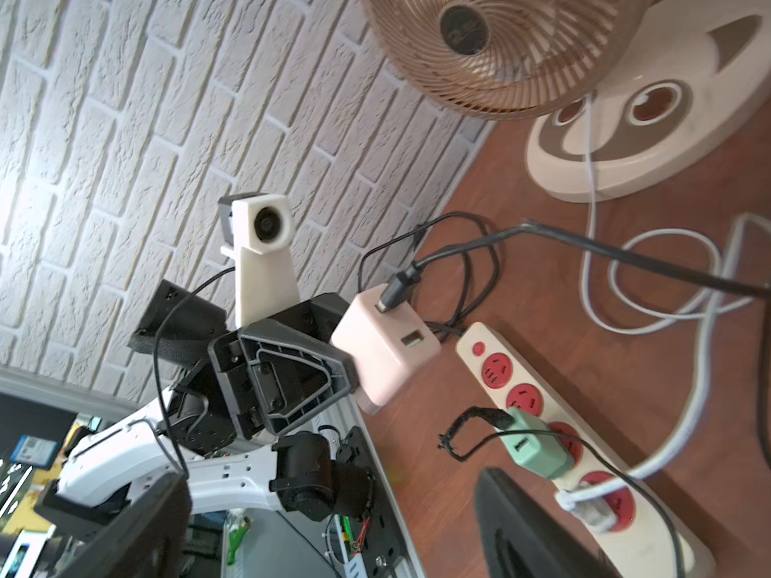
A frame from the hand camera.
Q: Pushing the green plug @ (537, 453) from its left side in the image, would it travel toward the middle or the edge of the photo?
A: the edge
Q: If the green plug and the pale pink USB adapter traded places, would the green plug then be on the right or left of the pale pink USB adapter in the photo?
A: left
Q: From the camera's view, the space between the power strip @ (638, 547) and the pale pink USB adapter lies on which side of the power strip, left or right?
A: left
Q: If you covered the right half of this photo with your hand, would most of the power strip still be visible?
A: no
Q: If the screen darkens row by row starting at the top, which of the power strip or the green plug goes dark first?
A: the green plug
